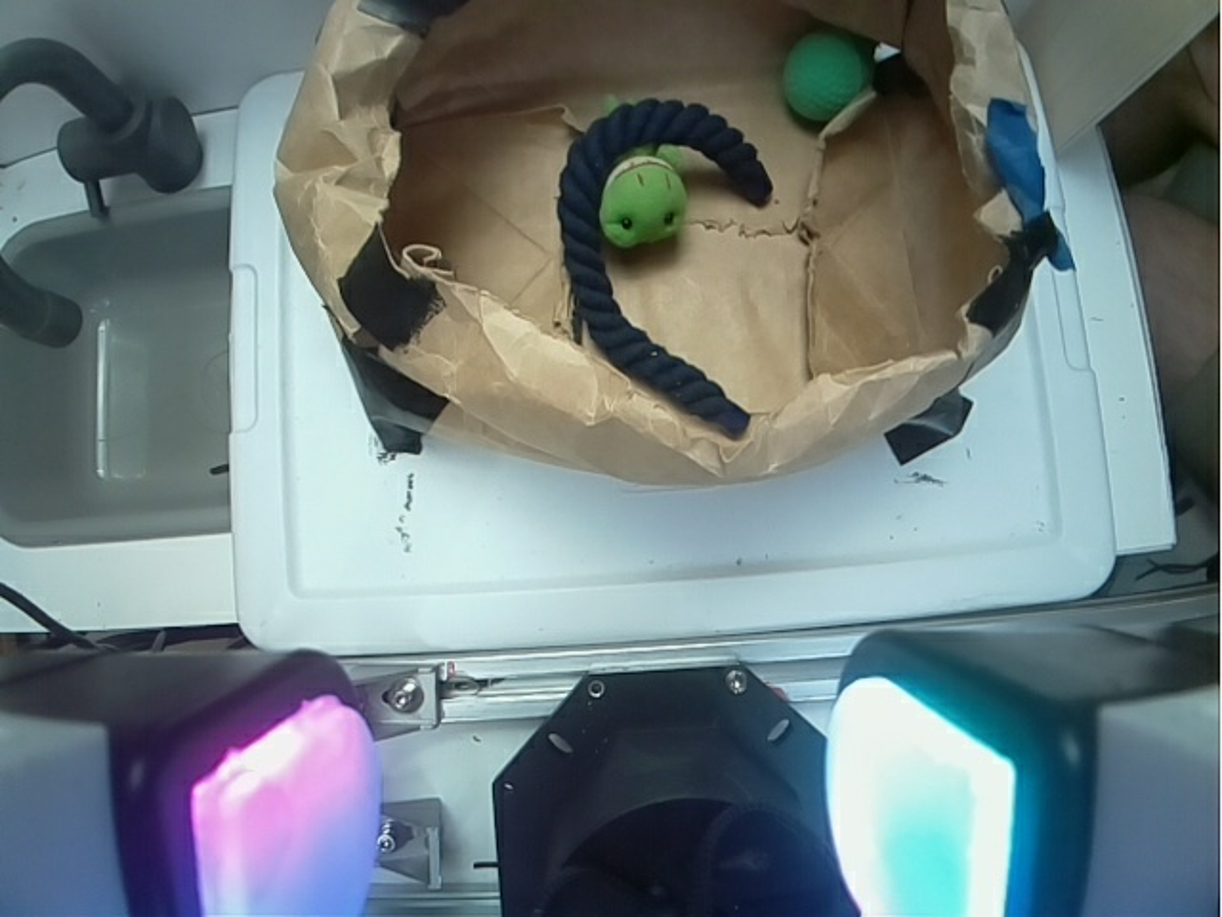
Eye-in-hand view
Input: Which side of centre would the green ball appear on in a copy of this photo wrongly mirrored left-to-right once, right or left?
Output: left
Input: Does nudging the green ball on its left side, as the camera sees it, move it farther or closer, relative to the green plush toy?
Output: farther
Input: Cropping steadily from the right border, which object starts losing pixels first: the green plush toy or the dark faucet?
Output: the green plush toy
